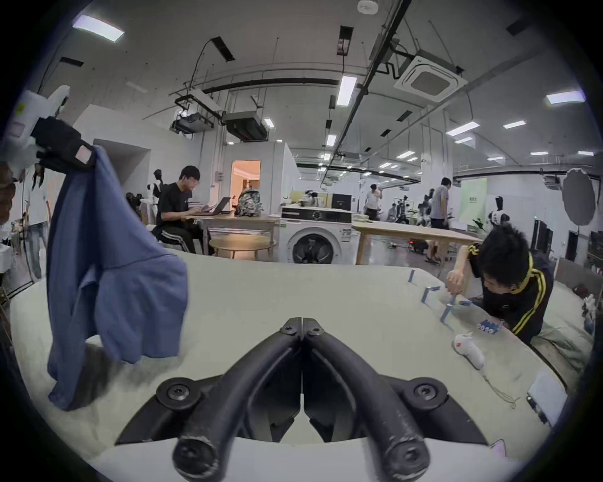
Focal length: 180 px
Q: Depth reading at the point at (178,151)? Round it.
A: That's 14 ft.
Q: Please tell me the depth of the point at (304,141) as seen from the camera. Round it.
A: About 23 ft from the camera.
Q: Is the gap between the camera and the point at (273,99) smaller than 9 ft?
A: no
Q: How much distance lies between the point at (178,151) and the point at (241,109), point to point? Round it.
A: The distance is about 10 ft.
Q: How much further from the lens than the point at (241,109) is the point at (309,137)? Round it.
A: About 5 ft further away.
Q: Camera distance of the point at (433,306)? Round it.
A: I'd estimate 2 ft.
